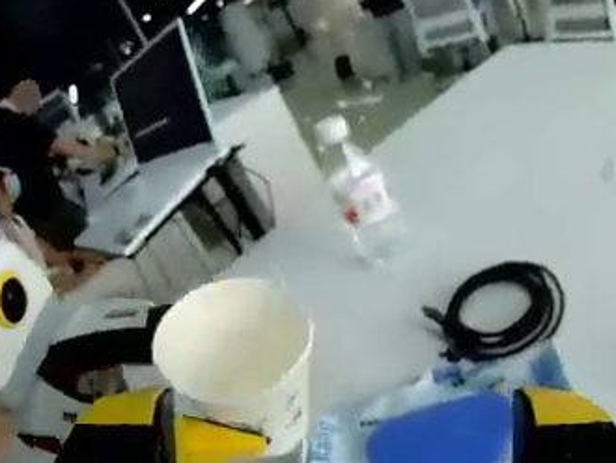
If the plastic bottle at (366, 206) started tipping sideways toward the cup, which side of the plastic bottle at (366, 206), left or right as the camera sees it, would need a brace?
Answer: Left.
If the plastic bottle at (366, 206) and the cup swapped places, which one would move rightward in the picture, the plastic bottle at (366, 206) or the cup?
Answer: The cup.
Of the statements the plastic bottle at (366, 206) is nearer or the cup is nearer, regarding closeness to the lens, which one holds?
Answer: The cup is nearer.
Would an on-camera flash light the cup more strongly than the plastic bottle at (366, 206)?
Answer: Yes.
